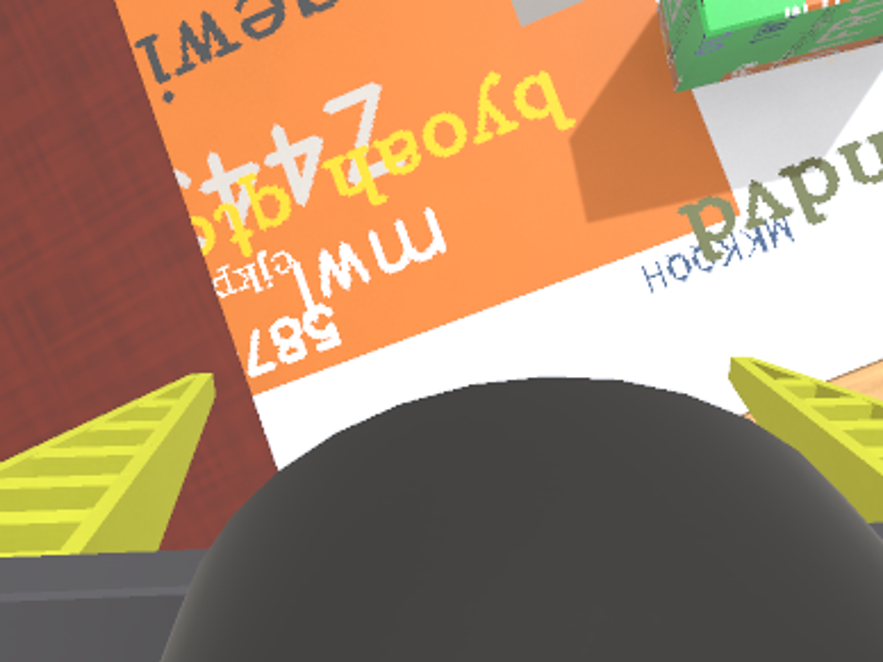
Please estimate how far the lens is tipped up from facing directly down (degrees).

9

